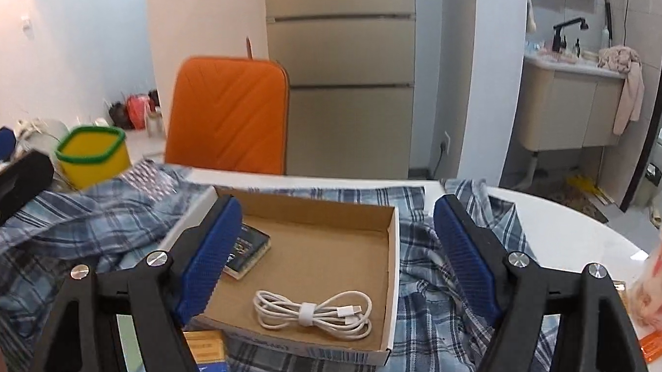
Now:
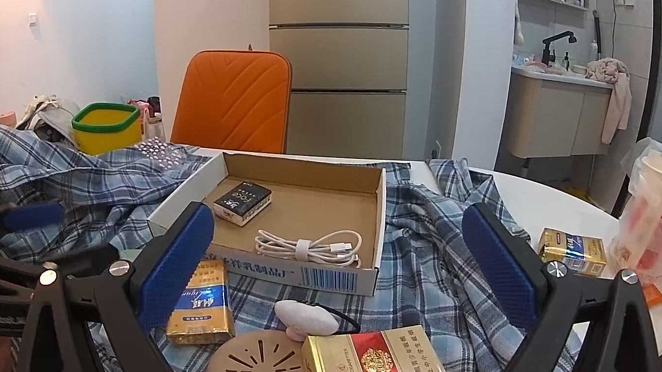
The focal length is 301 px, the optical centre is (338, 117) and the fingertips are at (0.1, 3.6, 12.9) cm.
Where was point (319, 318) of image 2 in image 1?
out of view
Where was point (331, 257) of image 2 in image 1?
[338, 323]
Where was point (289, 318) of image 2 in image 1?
out of view
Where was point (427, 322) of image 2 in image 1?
out of view
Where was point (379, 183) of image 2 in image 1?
[391, 222]
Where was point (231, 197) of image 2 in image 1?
[226, 248]
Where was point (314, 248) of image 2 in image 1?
[320, 312]
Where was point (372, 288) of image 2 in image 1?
[384, 359]
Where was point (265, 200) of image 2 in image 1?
[263, 247]
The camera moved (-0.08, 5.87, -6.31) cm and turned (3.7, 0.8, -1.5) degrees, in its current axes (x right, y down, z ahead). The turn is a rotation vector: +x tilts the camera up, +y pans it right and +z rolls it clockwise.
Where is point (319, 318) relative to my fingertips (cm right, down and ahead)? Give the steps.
Match in image 1: out of view, so can't triangulate
Estimated depth ≈ 16.3 cm
Right of the camera ≈ -1.2 cm
Down from the camera ≈ 13.0 cm
From the fingertips = (right, down, depth) - fingertips = (-1.2, 13.0, 16.3) - (0.1, 3.6, 12.9) = (-1.3, 9.4, 3.4) cm
Between the fingers? no
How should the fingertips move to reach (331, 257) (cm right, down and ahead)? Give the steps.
Match in image 1: (338, 323)
Lens distortion: too large to triangulate
Estimated depth ≈ 27.4 cm
Right of the camera ≈ -0.7 cm
Down from the camera ≈ 13.8 cm
From the fingertips = (right, down, depth) - fingertips = (-0.7, 13.8, 27.4) - (0.1, 3.6, 12.9) = (-0.8, 10.2, 14.5) cm
Between the fingers? no
